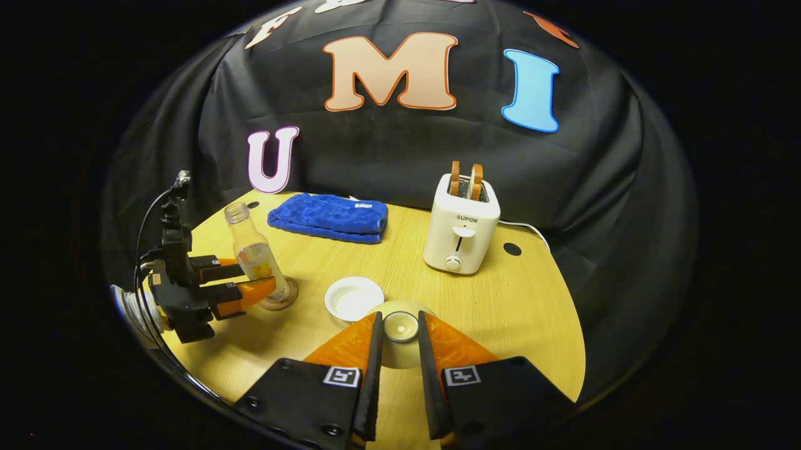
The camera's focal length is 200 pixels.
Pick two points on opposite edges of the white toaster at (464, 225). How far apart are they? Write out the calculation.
Physical size ≈ 11.6 cm
Opposite edges: (430, 217), (493, 232)
Size in the image = sqrt((493 - 430)^2 + (232 - 217)^2) = 65 px
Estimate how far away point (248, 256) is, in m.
0.221
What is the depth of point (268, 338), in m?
0.231
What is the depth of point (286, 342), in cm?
23.4
